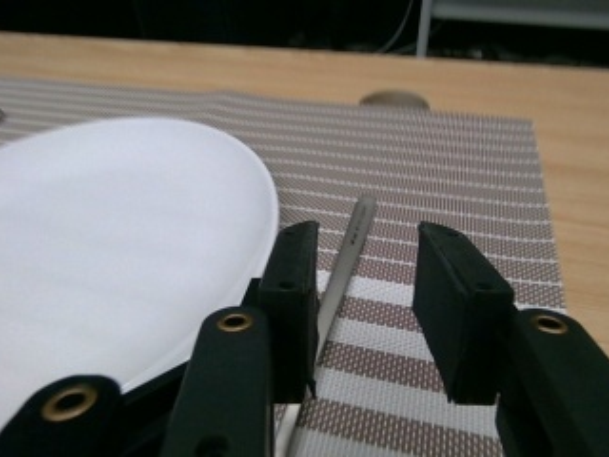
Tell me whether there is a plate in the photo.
Yes, there is a white plate on the left.
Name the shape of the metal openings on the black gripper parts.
Round, like rings
Estimate how far the spot at pixel column 157, row 96 lies from the point at column 349, row 250 in the physical scene. [mm] Number only.
221
Measure the straight-line distance from the spot at pixel column 219, row 200 to the spot at pixel column 23, row 168. [mm] Number only.
124
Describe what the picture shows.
Black gripper fingers reach over a slim metal utensil lying beside a white plate on a striped placemat, on a light wooden table.
